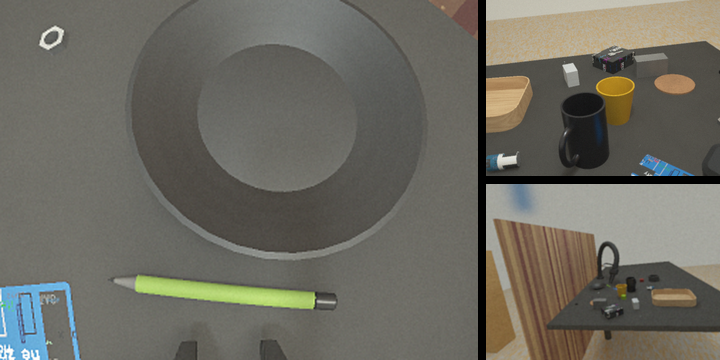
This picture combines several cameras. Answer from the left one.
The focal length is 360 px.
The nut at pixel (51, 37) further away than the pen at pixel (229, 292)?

yes

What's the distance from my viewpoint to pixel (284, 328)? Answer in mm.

168 mm

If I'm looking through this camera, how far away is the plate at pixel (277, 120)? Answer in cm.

18.6 cm

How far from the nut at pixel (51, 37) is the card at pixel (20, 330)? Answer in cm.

18.2 cm

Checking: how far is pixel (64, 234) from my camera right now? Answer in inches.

7.0 in

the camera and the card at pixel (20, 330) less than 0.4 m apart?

yes

